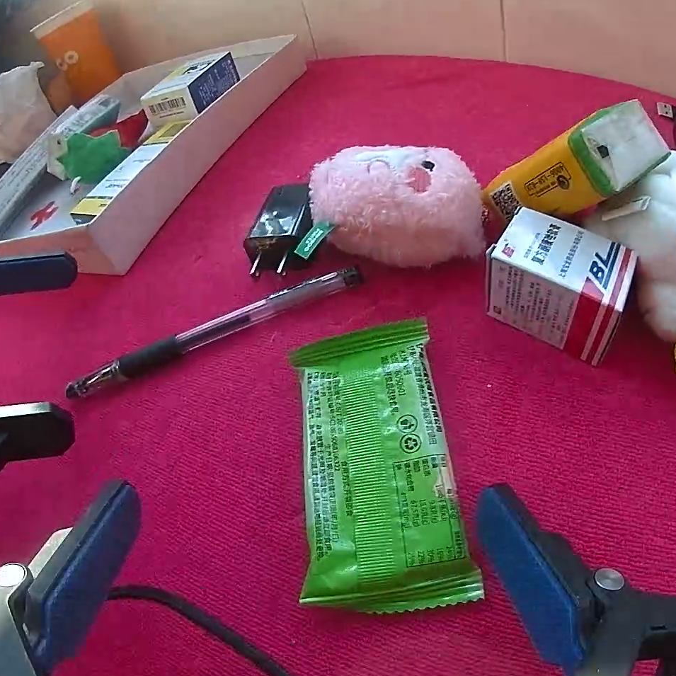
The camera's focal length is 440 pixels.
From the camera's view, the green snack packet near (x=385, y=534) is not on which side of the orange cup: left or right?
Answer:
left
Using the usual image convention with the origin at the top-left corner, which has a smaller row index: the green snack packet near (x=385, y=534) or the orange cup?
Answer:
the orange cup
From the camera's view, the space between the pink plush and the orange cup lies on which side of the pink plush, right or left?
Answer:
left
